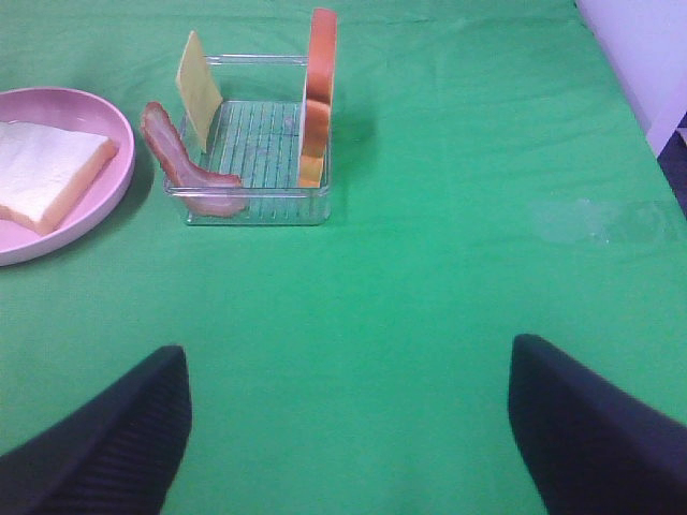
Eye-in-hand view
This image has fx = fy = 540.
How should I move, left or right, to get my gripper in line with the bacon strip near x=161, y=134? left
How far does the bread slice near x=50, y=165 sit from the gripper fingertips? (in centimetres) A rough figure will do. approximately 44 centimetres
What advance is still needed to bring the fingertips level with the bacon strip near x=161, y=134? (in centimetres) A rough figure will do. approximately 32 centimetres
